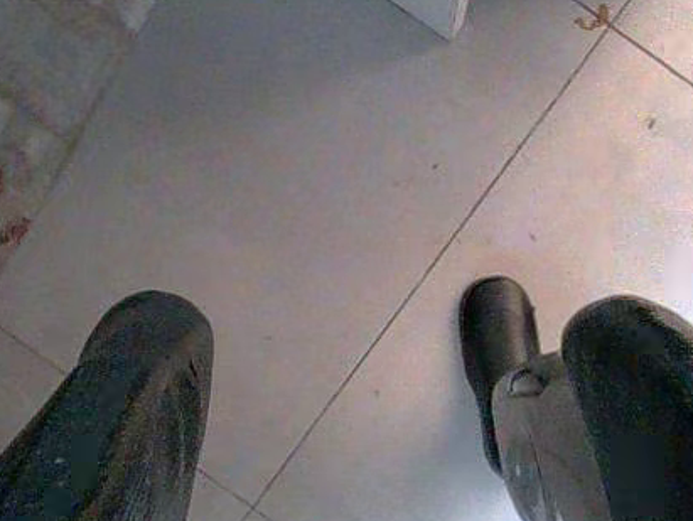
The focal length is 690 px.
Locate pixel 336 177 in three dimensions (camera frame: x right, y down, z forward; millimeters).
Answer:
(-9, -75, 629)

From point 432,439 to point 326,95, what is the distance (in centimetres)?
33.3

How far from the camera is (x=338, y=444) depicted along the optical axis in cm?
65.3

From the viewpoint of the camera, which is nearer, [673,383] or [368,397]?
[673,383]

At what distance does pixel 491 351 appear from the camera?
605 millimetres

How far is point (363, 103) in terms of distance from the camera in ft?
2.030

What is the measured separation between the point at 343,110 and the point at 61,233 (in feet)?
0.981

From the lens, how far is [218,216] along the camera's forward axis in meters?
0.646

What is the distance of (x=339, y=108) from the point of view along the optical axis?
62.2 cm

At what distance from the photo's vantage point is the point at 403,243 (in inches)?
24.74

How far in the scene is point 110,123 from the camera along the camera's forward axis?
65.3 cm

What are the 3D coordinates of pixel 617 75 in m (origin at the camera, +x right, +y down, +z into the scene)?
(0.233, -0.159, 0.593)

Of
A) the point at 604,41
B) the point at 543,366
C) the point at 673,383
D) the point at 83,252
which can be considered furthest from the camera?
the point at 83,252

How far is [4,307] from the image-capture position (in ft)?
2.241

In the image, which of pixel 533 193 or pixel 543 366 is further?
pixel 533 193

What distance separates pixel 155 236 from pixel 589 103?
41.2cm

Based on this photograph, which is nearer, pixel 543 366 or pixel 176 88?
pixel 543 366

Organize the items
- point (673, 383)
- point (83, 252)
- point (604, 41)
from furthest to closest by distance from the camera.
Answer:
point (83, 252), point (604, 41), point (673, 383)

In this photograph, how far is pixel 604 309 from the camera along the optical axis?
0.098 metres

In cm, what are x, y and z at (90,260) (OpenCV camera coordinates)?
(-25.0, 0.0, 66.7)

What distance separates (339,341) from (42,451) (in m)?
0.584

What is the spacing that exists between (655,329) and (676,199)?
57.2 centimetres

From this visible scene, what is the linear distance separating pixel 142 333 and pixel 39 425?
0.065 feet
